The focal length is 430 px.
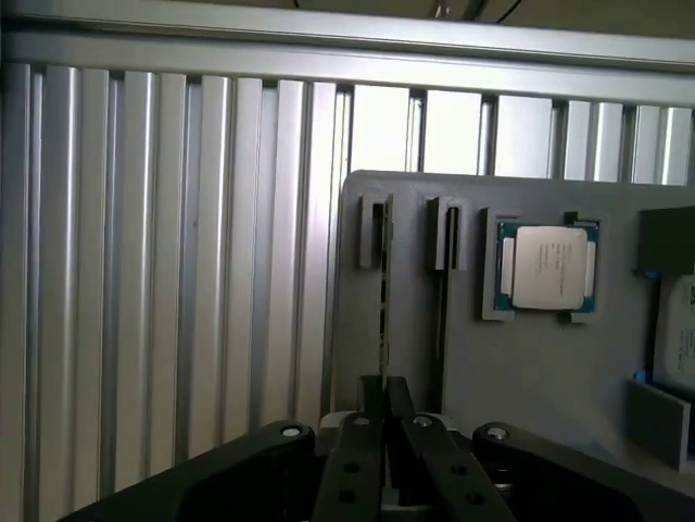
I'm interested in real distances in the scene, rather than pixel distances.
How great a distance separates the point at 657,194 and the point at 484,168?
0.09 metres

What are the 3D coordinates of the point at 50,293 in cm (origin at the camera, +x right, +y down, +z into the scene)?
(-15.8, 1.4, 22.6)

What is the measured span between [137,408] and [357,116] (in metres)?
0.20

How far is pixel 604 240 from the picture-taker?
0.22 meters

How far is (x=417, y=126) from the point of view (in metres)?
0.23

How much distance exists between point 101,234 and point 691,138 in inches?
13.10

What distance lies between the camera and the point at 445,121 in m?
0.23

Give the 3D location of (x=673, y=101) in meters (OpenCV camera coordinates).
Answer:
(0.183, -0.092, 0.237)

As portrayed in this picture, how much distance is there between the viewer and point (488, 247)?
0.711ft

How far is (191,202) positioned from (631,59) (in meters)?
0.25

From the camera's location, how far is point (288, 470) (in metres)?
0.10

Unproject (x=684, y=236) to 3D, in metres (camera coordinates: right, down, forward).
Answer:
(0.160, -0.014, 0.200)

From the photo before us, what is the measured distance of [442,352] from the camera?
0.22 m

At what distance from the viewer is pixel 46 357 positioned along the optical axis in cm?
22.7

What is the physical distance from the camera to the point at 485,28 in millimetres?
228

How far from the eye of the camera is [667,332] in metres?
0.22

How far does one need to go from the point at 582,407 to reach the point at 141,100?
29.0 centimetres

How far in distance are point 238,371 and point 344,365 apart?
0.190ft
